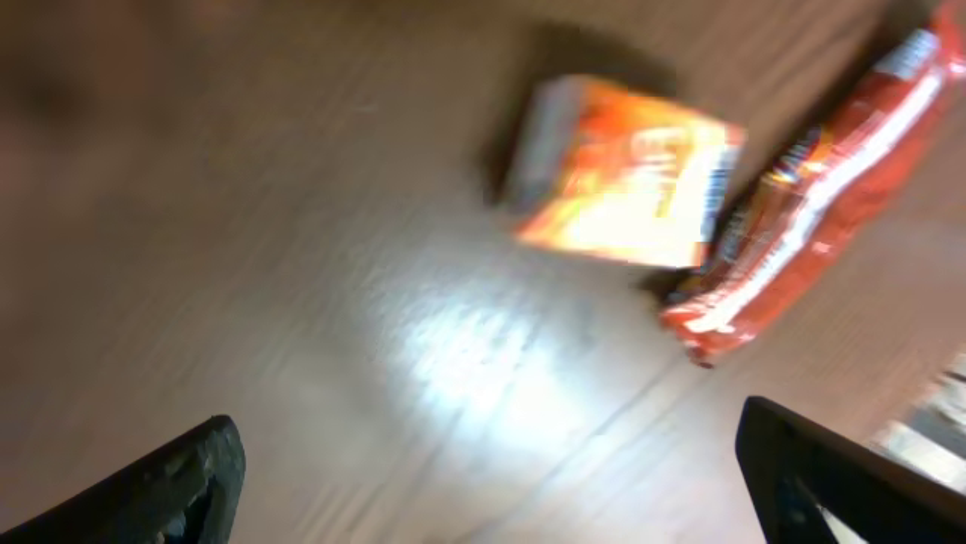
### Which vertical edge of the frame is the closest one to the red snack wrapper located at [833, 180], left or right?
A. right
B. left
A

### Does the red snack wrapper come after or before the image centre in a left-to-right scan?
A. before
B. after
B

